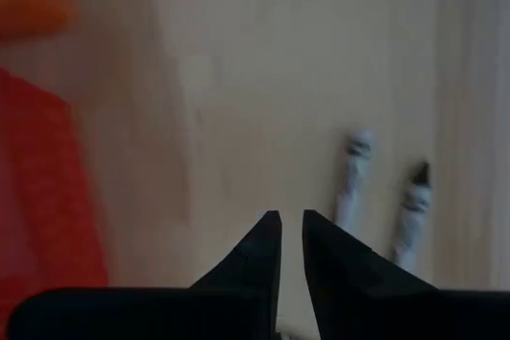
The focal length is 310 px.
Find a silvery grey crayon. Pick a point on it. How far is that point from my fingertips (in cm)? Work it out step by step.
Where the fingertips would meet: at (289, 221), depth: about 10.9 cm
Silvery grey crayon: at (419, 195), depth: about 14.0 cm
Ahead = object depth - fingertip depth = 14.0 - 10.9 = 3.1 cm
Right of the fingertips: about 6.2 cm
Down from the fingertips: about -0.6 cm
Straight-line distance = sqrt(ahead^2 + right^2 + down^2) = sqrt(3.1^2 + 6.2^2 + (-0.6)^2) = 7.0 cm
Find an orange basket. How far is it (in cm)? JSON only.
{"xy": [56, 257], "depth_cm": 13.0}
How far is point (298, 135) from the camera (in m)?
0.135
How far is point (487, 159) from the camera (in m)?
0.138
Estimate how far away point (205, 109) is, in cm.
13.2
